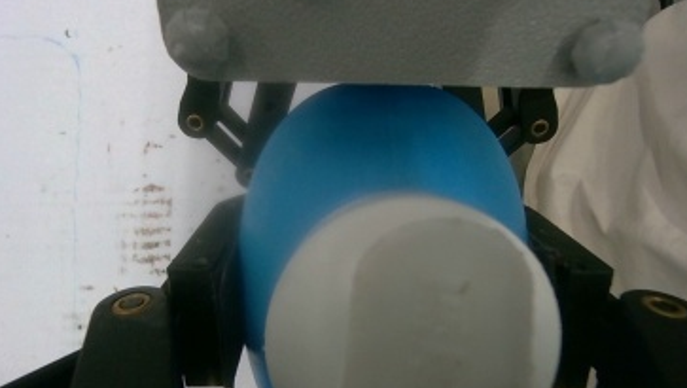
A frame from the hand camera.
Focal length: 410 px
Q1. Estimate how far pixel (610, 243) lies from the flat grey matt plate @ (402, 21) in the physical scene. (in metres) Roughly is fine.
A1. 0.39 metres

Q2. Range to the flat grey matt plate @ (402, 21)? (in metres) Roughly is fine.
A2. 0.06 metres

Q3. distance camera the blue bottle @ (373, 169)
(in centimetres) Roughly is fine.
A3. 7 centimetres

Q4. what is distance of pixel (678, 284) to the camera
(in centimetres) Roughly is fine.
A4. 33 centimetres

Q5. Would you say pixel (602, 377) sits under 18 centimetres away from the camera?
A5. yes

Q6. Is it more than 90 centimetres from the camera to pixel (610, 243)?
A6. no

